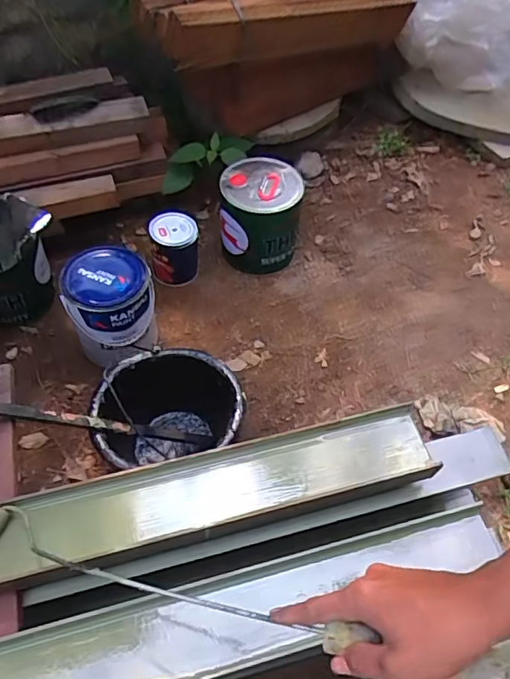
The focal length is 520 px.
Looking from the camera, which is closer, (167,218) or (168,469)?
(168,469)

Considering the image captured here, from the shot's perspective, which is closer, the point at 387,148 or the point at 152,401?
the point at 152,401

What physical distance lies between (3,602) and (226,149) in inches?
41.45

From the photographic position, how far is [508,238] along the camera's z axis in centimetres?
141.6

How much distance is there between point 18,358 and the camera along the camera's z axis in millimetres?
1095

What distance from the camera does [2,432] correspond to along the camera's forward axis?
74.5 cm

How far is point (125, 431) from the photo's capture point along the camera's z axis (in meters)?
0.865

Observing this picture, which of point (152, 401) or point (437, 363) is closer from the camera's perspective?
point (152, 401)

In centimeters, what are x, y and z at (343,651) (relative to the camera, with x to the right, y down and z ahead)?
(7.0, 24.6, 40.5)

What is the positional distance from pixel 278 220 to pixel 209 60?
0.368 m

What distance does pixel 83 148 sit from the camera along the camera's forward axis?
1.180m

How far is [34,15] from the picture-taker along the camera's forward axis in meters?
1.320

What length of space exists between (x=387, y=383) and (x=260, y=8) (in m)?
0.820

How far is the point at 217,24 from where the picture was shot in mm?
1067

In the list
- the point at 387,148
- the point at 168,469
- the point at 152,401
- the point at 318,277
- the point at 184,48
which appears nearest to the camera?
the point at 168,469

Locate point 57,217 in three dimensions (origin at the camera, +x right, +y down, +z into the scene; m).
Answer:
(-0.449, -0.278, 1.193)

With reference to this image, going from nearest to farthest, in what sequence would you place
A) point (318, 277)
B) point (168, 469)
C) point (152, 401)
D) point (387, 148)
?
1. point (168, 469)
2. point (152, 401)
3. point (318, 277)
4. point (387, 148)

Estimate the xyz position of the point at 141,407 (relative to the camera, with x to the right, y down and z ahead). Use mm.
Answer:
(-205, 124, 939)

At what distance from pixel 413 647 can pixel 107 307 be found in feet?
2.482

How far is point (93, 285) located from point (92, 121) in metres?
0.426

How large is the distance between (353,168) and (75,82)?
0.771 meters

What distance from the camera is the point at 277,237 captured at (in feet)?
3.924

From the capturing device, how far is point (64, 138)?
1.162 meters
